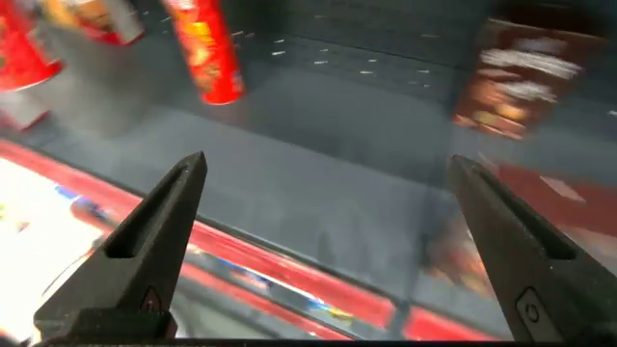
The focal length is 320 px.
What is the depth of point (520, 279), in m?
0.081
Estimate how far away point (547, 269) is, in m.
0.072
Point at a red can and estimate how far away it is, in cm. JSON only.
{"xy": [202, 33], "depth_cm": 38.7}
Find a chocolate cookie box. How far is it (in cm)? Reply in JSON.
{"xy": [543, 38], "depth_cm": 33.2}
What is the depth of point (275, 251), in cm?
35.1
